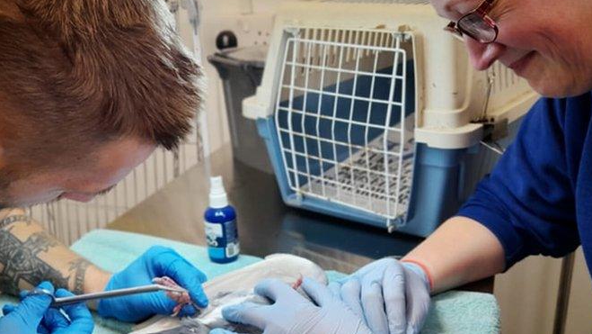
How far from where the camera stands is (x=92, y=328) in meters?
0.90

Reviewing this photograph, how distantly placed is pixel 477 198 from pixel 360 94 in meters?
0.34

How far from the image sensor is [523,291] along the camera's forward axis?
174 centimetres

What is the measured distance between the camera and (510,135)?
1269mm

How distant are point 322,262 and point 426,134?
0.31m

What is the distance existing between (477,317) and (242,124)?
89cm

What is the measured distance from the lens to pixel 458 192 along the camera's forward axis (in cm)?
121

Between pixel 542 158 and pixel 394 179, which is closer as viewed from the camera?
pixel 542 158

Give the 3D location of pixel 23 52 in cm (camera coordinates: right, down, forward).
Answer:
(-29, -12, 63)

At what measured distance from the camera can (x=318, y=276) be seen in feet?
3.27

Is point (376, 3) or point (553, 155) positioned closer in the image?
point (553, 155)

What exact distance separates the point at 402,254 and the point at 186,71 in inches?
24.2

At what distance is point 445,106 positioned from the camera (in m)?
1.08

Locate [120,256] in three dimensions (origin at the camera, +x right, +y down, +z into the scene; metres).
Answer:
(-0.35, 0.18, 1.19)

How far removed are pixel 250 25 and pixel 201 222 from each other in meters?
0.85

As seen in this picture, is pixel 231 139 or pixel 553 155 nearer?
pixel 553 155

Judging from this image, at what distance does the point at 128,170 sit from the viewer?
0.80 meters

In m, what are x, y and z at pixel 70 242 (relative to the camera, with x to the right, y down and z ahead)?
(-0.85, 0.28, 2.21)

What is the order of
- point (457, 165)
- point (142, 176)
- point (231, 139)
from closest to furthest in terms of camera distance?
point (457, 165) < point (231, 139) < point (142, 176)

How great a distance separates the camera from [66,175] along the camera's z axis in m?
0.77

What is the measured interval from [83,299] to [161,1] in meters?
0.46

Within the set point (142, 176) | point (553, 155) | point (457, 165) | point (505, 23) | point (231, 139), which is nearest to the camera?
point (505, 23)

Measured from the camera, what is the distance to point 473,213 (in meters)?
1.06
